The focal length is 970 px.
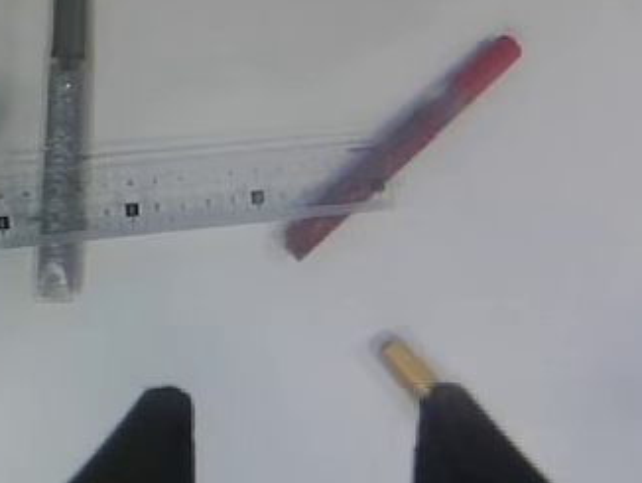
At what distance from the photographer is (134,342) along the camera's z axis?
1.295 ft

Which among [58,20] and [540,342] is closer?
[58,20]

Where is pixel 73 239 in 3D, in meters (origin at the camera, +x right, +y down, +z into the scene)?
(-0.101, -0.001, 0.391)

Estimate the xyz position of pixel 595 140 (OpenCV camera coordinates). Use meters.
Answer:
(0.119, -0.044, 0.424)

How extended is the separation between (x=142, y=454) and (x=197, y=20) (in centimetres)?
32.6

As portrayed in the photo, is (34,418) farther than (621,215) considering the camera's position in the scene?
No

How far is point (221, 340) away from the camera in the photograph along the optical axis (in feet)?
1.310

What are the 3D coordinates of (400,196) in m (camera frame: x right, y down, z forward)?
(0.034, -0.019, 0.412)

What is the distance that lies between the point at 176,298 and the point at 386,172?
0.102 metres

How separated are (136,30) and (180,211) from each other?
0.078 metres

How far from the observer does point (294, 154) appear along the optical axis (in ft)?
1.331

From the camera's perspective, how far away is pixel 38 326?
39.0 centimetres

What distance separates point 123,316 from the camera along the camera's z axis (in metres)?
0.394

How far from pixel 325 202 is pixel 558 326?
0.371 ft

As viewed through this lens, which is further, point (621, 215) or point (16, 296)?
point (621, 215)

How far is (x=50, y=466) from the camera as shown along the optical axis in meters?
0.389

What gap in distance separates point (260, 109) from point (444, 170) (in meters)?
0.082

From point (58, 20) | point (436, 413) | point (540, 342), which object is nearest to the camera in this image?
point (436, 413)

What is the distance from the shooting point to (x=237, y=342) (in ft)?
1.313

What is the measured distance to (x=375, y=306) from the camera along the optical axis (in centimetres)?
40.9

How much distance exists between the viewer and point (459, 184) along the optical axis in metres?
0.415

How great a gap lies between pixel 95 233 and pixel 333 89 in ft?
0.382

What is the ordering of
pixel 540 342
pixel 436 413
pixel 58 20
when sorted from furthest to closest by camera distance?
pixel 540 342 → pixel 58 20 → pixel 436 413
